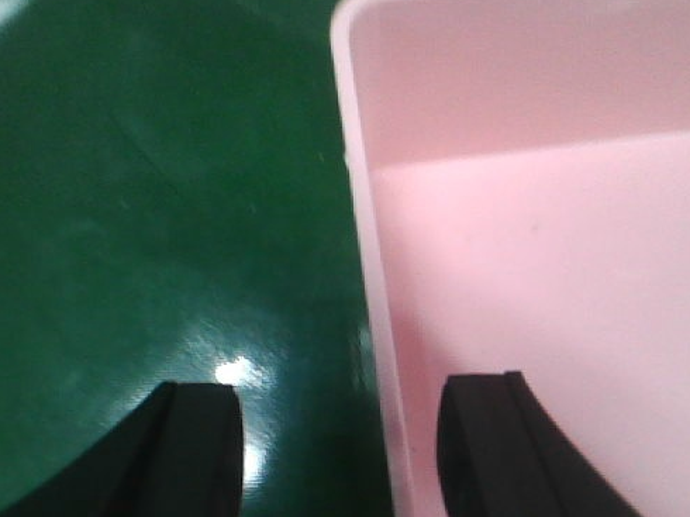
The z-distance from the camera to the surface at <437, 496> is 234mm.
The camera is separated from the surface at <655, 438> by 240mm.
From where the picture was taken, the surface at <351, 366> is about 248mm away.
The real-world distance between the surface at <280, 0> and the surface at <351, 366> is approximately 151mm.
